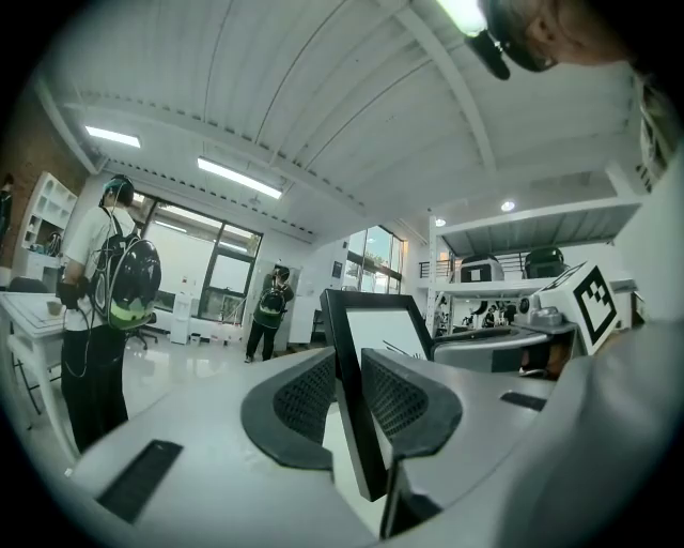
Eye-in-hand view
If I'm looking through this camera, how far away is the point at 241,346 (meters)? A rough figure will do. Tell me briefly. The camera depth at the point at 241,346 is 2.7 m.
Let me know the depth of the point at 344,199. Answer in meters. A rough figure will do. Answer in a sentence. In this image, the depth of the point at 344,199 is roughly 2.4 m.
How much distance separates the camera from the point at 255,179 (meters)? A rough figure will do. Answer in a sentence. The estimated depth of the point at 255,179 from the camera is 1.8 m.
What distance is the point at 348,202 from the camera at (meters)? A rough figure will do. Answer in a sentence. In camera coordinates, the point at 348,202 has a depth of 2.5 m.
